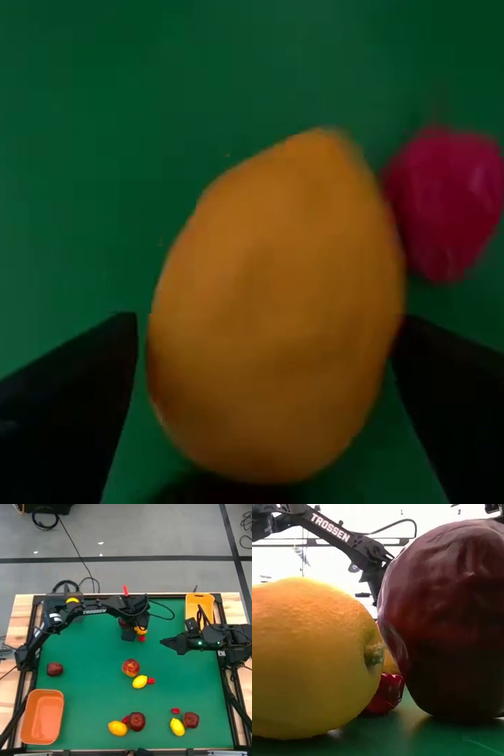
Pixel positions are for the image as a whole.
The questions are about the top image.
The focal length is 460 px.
Width-wise, the yellow lemon at (275,308) comes in at 52 mm.
The actual length of the yellow lemon at (275,308) is close to 81 mm.
